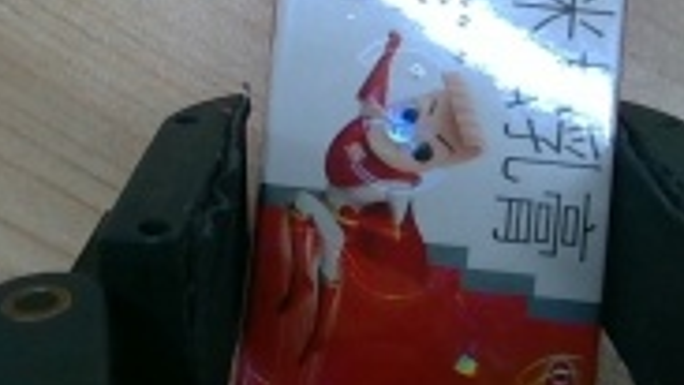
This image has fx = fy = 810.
**Question:** What's the z-distance of pixel column 334, row 110 from the camera?
**Answer:** 8.8cm

**Question:** What's the z-distance of pixel column 555, row 177 from the camera?
**Answer:** 8.8cm

**Question:** What's the z-distance of pixel column 323, row 185 from the camera?
**Answer:** 8.8cm

**Question:** What's the z-distance of pixel column 61, row 252 from the camera?
**Answer:** 11.6cm

**Question:** What's the z-distance of pixel column 300, row 95 from the camera?
**Answer:** 8.8cm

